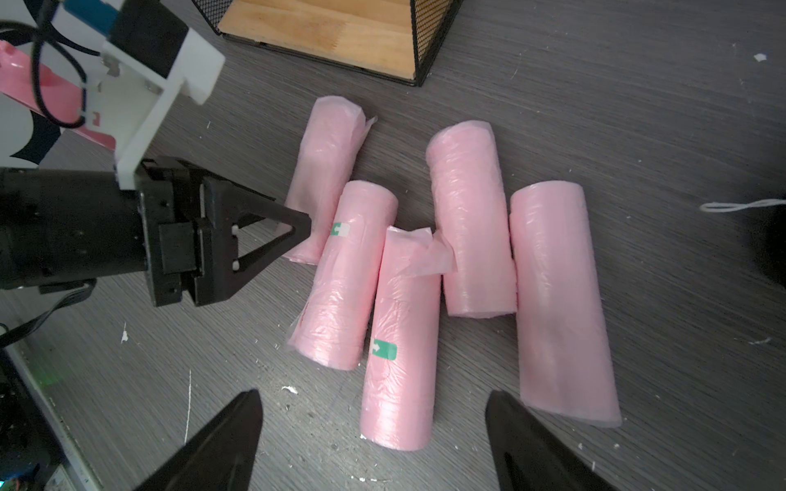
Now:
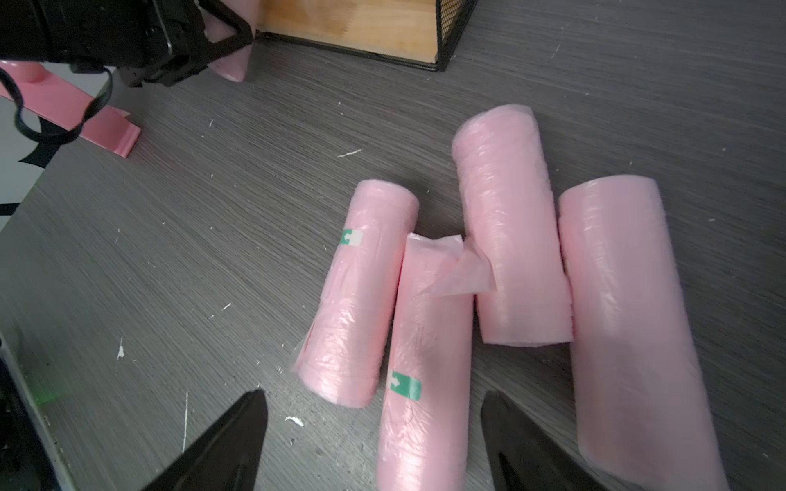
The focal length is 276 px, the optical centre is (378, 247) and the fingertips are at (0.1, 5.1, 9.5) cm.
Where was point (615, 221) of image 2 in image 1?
[549, 216]
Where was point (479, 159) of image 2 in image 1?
[446, 165]
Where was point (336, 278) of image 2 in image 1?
[327, 263]
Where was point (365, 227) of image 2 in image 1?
[352, 220]
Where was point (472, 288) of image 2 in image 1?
[438, 269]
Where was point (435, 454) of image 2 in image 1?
[408, 402]
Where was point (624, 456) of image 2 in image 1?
[549, 395]
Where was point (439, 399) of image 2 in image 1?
[412, 359]
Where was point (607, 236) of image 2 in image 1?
[543, 228]
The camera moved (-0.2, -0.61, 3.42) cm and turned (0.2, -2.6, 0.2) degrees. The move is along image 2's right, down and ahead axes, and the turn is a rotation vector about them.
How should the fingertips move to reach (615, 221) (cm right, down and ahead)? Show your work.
Match in image 1: (549, 216)
Lens distortion: small
With the camera's turn undone = (549, 216) rotated by (-0.2, 2.6, -0.2) degrees = (567, 215)
Disparity in x = 567 - 615 = -48 px
Pixels from centre = 567 - 378 = 189 px
Depth = (focal length · move right - pixels from centre · move ahead) / disparity = (276 · (-0.2) - 189 · 3.42) / (-48) = (-55.2 - 646.38) / (-48) = -701.58 / (-48) = 14.6 cm
Right of the camera = (x - centre x) · depth / focal length = (615 - 378) · 14.6 / 276 = 12.5 cm
Down from the camera = (y - centre y) · depth / focal length = (221 - 247) · 14.6 / 276 = -1.4 cm
Offset = (right, down, depth) - fingertips = (12.5, -1.4, 14.6) - (0.1, 5.1, 9.5) = (12.4, -6.5, 5.1) cm
Would closing now pinch that exact spot? no
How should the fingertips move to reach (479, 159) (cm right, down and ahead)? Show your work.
Match in image 1: (446, 165)
Lens distortion: small
With the camera's turn undone = (446, 165) rotated by (-0.2, 2.6, -0.2) degrees = (459, 165)
Disparity in x = 459 - 479 = -20 px
Pixels from centre = 459 - 378 = 81 px
Depth = (focal length · move right - pixels from centre · move ahead) / disparity = (276 · (-0.2) - 81 · 3.42) / (-20) = (-55.2 - 277.02) / (-20) = -332.22 / (-20) = 16.6 cm
Right of the camera ≈ 6.1 cm
Down from the camera ≈ -5.0 cm
Offset = (right, down, depth) - fingertips = (6.1, -5.0, 16.6) - (0.1, 5.1, 9.5) = (6.0, -10.1, 7.1) cm
Would closing now pinch that exact spot? no
